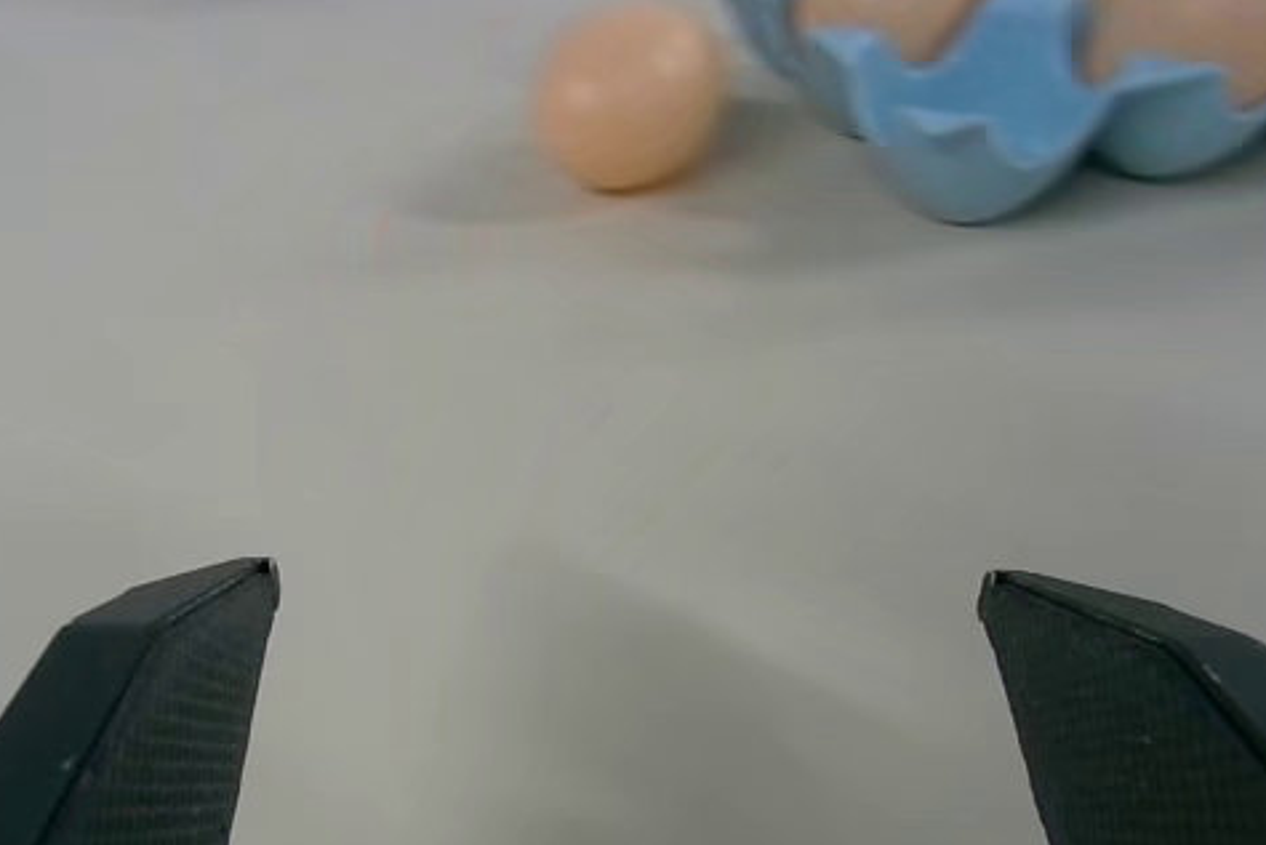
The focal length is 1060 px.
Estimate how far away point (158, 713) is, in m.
0.073
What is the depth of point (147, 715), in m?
0.071
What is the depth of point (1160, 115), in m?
0.214
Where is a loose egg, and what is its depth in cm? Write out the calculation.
Position in the image: (625, 94)
Edge pixels: (531, 98), (728, 98)
Apparent span = 728 - 531 = 197 px
Actual span ≈ 4.6 cm
Distance from the camera = focal length * actual span / apparent span = 1060 * 4.6 / 197 = 24.8 cm
